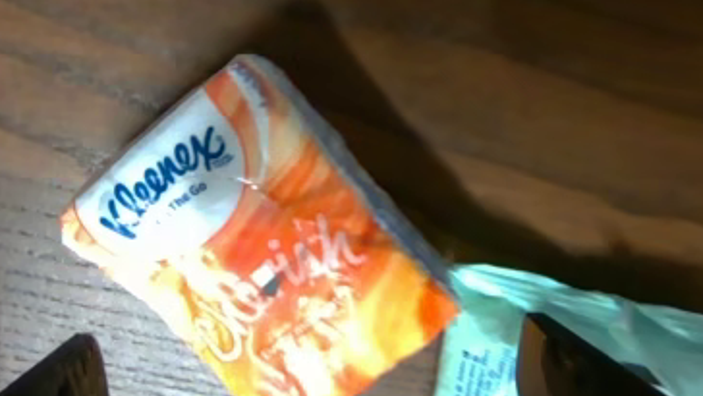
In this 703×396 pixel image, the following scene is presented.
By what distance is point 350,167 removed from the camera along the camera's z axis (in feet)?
0.429

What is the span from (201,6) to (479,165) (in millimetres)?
76

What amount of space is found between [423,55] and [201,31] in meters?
0.052

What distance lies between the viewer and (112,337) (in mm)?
162

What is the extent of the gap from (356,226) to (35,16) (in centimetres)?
9.0

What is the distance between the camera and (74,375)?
3.33 inches

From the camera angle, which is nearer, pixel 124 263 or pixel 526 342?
pixel 526 342

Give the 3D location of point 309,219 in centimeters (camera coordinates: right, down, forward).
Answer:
(-0.8, 0.4, 12.4)

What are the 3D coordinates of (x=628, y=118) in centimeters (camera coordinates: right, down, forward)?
(6.5, -1.9, 15.4)

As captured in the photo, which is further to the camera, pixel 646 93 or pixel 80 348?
pixel 646 93

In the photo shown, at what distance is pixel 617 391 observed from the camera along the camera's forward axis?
76mm

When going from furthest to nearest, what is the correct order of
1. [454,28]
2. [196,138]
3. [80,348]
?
[454,28] → [196,138] → [80,348]

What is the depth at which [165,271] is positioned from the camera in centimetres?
12.5

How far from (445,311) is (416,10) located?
6.8cm

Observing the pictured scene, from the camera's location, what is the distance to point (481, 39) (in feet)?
0.481

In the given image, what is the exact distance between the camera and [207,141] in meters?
0.117

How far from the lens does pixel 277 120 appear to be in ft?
0.392

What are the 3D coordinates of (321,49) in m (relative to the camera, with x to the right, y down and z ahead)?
(-0.007, -0.035, 0.145)

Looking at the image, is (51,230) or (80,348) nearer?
(80,348)

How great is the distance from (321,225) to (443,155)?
0.043 m

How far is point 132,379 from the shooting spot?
0.166 metres

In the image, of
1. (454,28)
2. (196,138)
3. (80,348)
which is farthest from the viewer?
(454,28)

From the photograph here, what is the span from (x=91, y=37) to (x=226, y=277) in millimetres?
67
